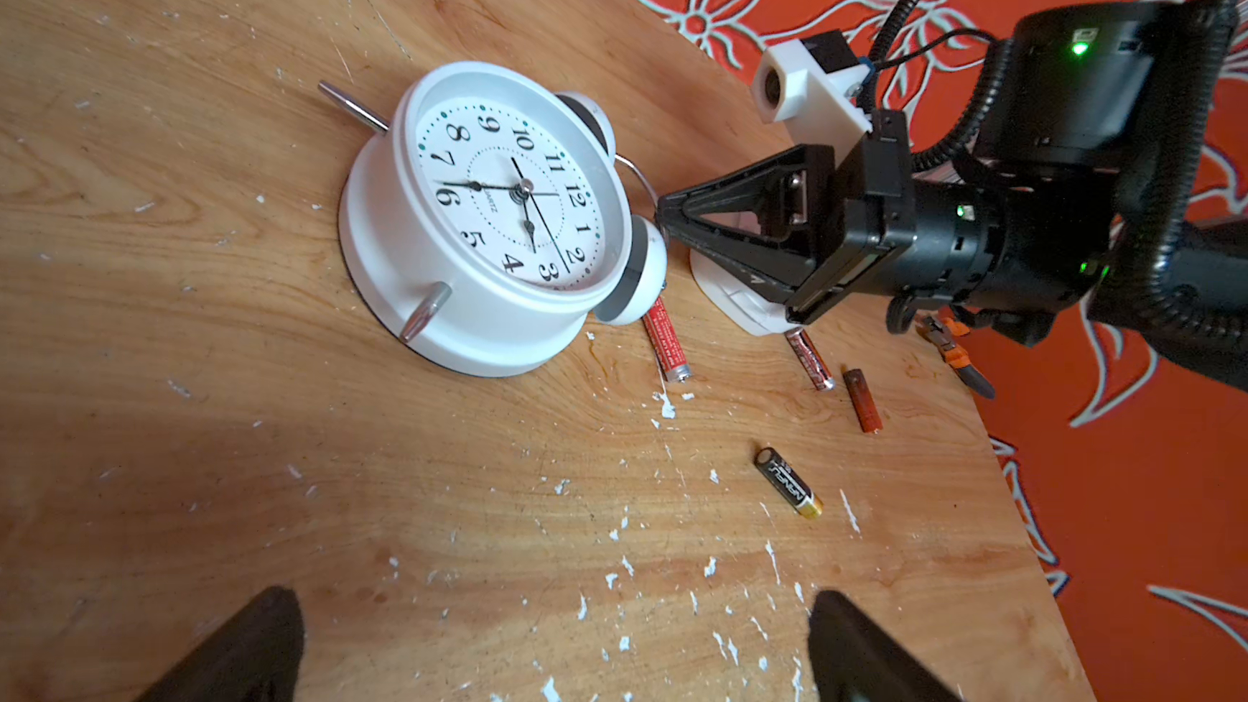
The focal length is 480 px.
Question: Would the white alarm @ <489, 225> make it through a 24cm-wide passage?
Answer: yes

